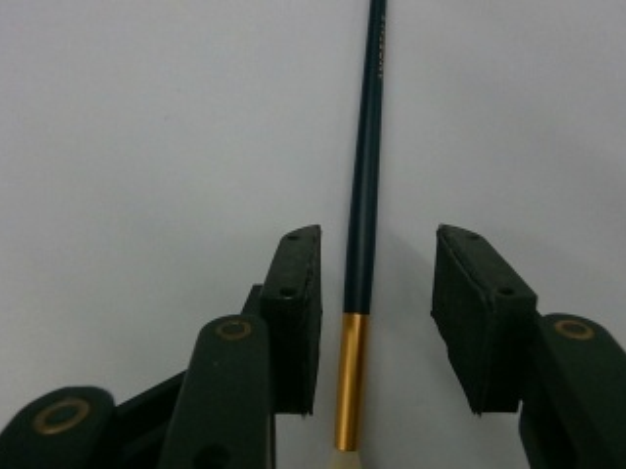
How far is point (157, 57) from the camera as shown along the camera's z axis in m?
0.139

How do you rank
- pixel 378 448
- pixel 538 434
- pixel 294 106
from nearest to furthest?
pixel 538 434, pixel 378 448, pixel 294 106

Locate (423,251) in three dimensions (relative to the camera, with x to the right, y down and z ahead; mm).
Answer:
(32, 5, 122)

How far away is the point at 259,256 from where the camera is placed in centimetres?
12.5

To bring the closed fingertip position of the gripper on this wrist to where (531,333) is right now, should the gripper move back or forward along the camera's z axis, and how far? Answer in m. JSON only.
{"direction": "back", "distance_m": 0.046}

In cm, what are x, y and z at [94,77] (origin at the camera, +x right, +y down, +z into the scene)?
(-6.9, -5.0, 13.9)

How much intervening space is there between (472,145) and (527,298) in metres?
0.074

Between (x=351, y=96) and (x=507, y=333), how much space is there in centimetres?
9.1

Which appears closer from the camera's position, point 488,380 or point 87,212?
point 488,380

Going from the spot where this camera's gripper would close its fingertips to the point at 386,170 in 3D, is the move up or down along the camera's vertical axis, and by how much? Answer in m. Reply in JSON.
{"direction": "up", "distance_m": 0.026}

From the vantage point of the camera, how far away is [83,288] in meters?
0.126

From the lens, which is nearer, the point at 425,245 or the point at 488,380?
the point at 488,380

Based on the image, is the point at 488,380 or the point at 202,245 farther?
the point at 202,245

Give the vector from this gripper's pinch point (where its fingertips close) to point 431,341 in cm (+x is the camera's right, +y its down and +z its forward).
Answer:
(1.6, 2.4, 0.6)

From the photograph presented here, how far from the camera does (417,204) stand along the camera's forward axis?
0.125 m

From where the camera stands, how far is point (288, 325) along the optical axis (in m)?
0.071

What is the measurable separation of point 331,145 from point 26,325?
0.331 feet

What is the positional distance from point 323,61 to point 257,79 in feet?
0.072

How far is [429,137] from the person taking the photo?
128mm

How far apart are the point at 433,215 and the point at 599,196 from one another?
0.051m

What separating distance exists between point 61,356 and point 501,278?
0.384 ft

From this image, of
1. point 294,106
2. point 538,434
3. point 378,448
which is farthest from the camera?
point 294,106

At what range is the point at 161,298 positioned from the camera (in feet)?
0.407

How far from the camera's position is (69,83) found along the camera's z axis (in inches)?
5.47

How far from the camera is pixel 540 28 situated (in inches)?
5.24

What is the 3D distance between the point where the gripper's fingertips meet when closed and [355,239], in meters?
0.011

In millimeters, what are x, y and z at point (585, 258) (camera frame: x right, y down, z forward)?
(80, 7, 119)
